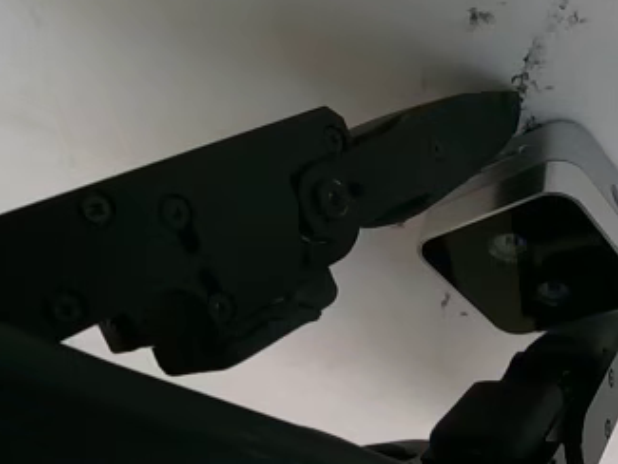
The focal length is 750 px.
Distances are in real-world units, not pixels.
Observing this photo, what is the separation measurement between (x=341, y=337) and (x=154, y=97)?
0.343ft

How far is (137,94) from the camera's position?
200mm

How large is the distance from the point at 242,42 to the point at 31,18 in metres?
0.052

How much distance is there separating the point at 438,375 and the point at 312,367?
0.165ft

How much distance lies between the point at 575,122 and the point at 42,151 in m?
0.149

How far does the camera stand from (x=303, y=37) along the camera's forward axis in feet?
0.556

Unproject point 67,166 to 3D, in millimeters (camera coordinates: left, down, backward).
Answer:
(68, -18, -232)

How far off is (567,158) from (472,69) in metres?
0.028

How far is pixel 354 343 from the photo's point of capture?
0.261 meters

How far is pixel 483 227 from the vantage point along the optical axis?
161 mm

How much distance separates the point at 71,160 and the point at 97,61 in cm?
4.3

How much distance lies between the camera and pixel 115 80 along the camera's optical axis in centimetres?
19.9

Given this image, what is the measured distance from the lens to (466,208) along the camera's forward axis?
164 millimetres

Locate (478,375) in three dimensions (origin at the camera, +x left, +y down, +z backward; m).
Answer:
(-0.059, 0.050, -0.252)

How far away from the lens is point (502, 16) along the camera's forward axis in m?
0.149

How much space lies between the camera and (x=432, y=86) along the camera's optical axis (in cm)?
16.7

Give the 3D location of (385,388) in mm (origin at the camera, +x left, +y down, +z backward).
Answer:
(-29, 59, -279)

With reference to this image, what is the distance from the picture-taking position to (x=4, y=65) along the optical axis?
0.684 ft
